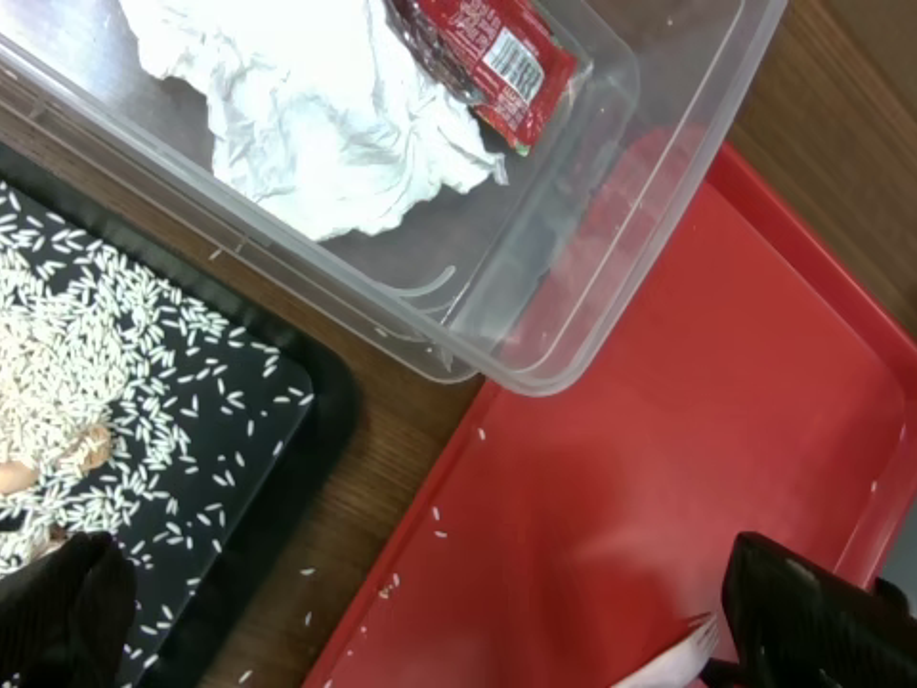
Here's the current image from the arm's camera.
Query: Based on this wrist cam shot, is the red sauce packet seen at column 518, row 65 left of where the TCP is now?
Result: No.
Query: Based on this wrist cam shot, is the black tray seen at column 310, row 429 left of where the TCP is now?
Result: Yes.
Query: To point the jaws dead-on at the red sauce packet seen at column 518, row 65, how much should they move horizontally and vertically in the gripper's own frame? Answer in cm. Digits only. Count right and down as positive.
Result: 4.0, -6.3
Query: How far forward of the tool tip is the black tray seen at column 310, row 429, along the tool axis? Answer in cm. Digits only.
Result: 15.3
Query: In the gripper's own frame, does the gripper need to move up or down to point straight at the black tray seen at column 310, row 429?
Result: down
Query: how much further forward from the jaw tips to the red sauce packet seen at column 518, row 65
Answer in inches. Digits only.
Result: 8.9
